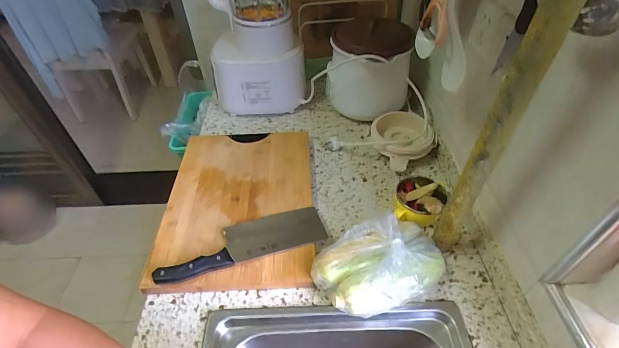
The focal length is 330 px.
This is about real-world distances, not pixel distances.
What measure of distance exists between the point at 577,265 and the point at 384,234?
24.8 centimetres

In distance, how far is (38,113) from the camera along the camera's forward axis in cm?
130.1

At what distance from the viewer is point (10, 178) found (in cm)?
158.2

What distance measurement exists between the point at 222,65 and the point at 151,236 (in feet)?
3.635

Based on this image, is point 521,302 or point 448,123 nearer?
point 521,302

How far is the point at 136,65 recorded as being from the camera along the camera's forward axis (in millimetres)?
2506

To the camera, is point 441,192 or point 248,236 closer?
point 248,236

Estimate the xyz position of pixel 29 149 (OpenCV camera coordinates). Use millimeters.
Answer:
(-1208, -105, 1438)

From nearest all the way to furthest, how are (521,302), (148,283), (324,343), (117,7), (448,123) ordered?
(521,302) → (148,283) → (324,343) → (448,123) → (117,7)

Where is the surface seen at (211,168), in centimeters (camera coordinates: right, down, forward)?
(-21.3, -1.1, 72.5)

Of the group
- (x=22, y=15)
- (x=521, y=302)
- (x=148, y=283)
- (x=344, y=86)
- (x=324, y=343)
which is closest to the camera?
(x=521, y=302)

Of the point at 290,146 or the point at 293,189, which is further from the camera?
the point at 290,146

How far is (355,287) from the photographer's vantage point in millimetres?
494

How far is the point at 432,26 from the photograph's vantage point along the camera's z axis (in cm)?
49.8

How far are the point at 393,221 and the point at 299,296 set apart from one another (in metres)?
0.200

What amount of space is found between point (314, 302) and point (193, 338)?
19.5 cm

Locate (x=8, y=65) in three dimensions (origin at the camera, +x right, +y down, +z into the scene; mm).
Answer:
(-1065, -383, 1179)

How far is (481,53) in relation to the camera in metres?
0.578

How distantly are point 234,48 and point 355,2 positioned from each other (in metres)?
0.393

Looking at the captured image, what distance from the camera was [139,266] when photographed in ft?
4.948

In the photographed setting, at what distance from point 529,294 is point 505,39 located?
0.385 metres

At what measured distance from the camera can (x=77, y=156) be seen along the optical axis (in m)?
1.473

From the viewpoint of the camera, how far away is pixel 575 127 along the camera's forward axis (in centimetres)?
39.7
